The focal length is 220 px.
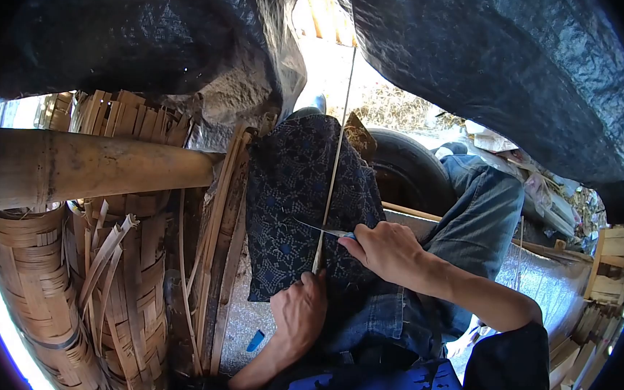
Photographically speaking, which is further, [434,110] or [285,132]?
[434,110]

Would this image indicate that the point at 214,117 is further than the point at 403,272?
Yes

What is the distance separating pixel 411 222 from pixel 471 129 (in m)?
0.81

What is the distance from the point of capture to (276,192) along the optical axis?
36.2 centimetres

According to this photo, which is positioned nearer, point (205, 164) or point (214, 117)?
point (205, 164)

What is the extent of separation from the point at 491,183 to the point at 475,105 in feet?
0.63

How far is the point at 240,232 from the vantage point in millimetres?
496

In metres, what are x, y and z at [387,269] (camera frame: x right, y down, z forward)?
(0.100, 0.100, 0.273)

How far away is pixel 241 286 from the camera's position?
20.11 inches

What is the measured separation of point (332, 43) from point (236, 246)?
115.2 cm

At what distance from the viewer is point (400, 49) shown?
0.37 meters

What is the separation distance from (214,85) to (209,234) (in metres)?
0.43

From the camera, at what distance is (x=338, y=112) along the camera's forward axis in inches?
36.67

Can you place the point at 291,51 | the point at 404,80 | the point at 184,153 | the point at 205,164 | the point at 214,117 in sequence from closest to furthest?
the point at 184,153 < the point at 205,164 < the point at 404,80 < the point at 291,51 < the point at 214,117

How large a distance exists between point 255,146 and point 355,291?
0.31 meters

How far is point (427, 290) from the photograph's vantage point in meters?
0.25

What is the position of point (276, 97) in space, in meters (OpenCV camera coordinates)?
(-0.089, -0.242, 0.509)

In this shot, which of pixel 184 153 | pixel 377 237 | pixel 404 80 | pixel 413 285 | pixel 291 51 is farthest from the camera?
pixel 291 51

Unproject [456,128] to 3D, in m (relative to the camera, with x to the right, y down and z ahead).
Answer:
(0.778, -0.349, 0.970)

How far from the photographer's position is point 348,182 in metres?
0.38

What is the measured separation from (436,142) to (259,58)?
878 millimetres

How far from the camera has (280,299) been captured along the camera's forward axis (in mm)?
286

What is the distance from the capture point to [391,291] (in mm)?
331
